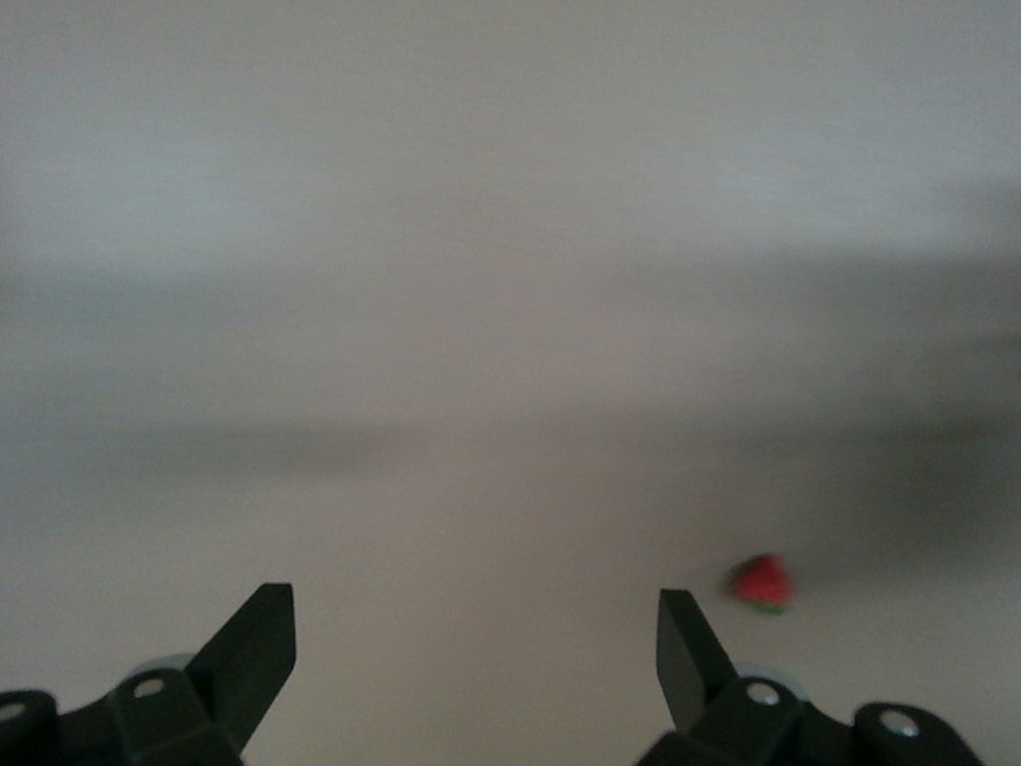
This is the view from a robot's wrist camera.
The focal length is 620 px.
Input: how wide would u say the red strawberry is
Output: 3.7 centimeters.
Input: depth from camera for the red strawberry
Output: 39.8 centimeters.
